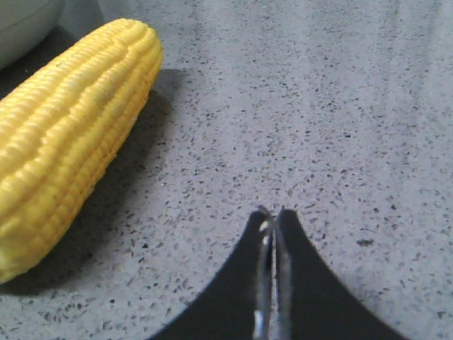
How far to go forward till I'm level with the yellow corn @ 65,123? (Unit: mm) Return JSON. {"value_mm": 50}
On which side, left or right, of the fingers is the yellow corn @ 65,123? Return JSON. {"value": "left"}
